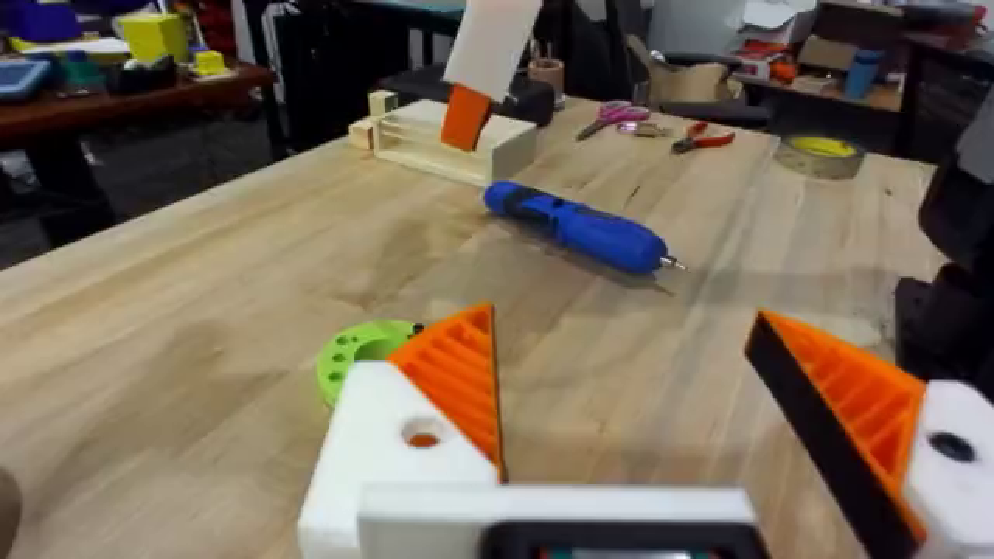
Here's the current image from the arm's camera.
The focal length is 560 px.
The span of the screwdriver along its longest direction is 8.6 inches.
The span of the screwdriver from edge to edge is 1.6 inches.
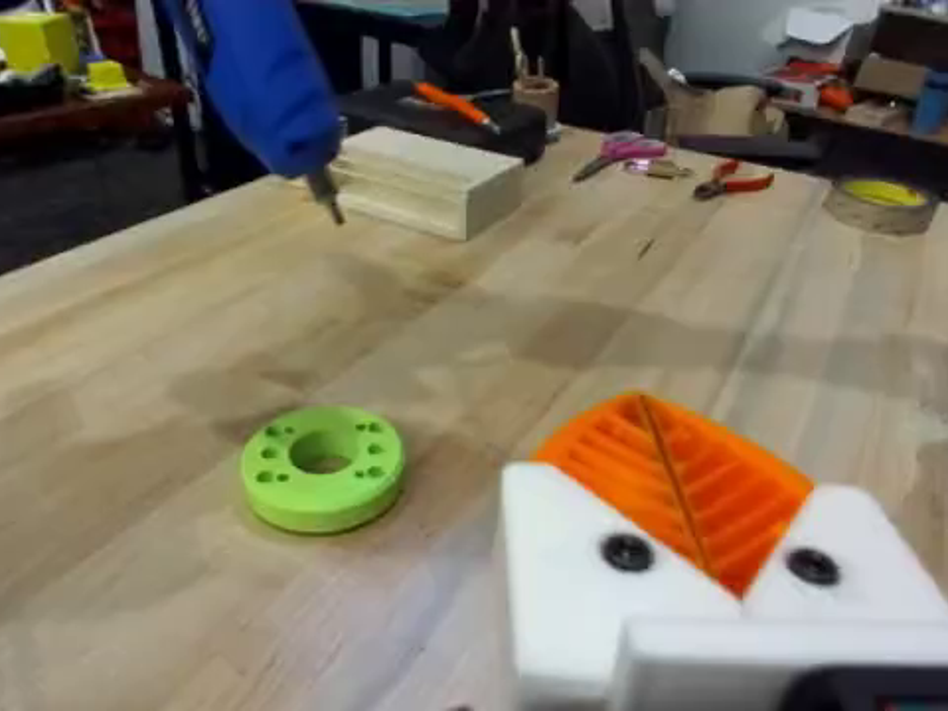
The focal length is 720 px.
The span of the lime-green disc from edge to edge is 3.3 inches.
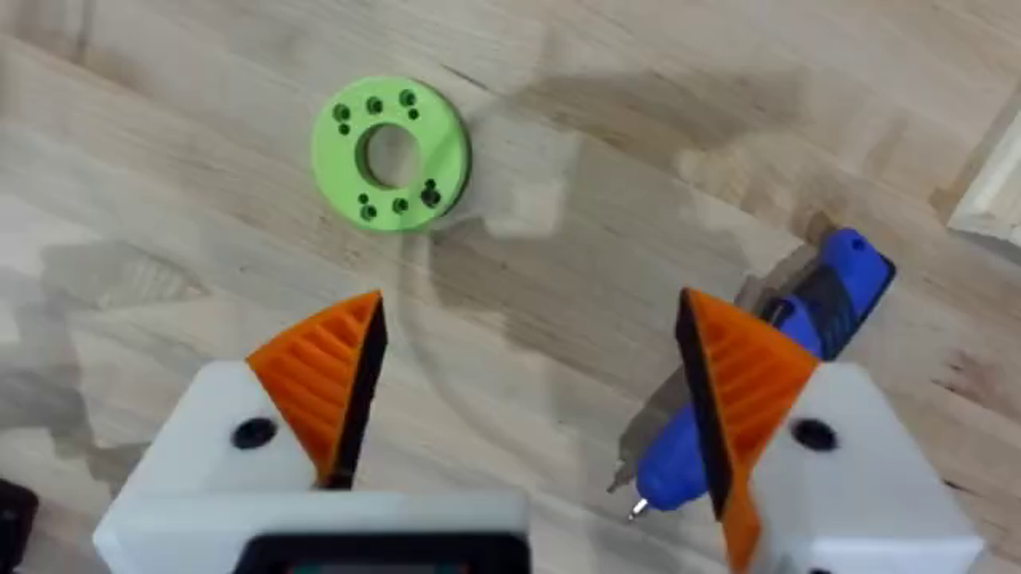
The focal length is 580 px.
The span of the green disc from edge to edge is 3.5 inches.
